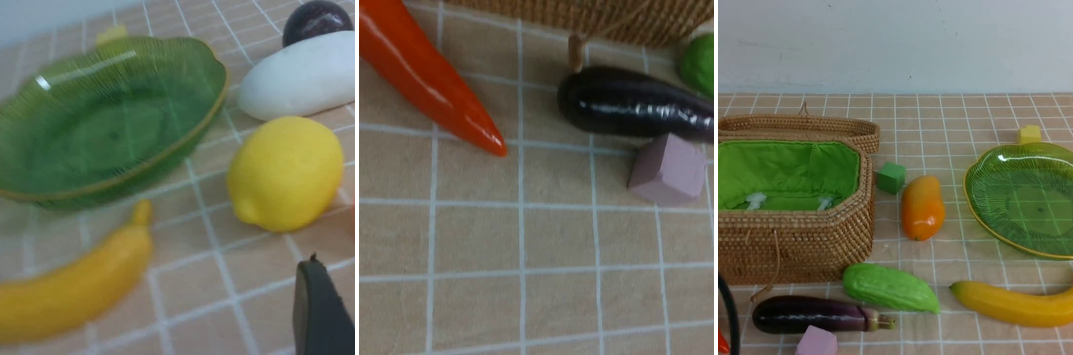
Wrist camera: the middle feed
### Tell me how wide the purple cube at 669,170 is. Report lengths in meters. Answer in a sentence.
The physical width of the purple cube at 669,170 comes out to 0.049 meters.

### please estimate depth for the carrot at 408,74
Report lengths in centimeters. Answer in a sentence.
The camera sees the carrot at 408,74 at a depth of 23.1 centimeters.

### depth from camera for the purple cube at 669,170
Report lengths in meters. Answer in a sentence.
The distance between the lens and the purple cube at 669,170 is 0.273 meters.

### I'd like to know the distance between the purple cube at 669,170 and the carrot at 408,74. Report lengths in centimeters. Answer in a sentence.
A straight line from the purple cube at 669,170 to the carrot at 408,74 would be 15.6 centimeters long.

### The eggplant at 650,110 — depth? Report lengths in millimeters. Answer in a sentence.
The z-distance from the camera to the eggplant at 650,110 is 271 millimeters.

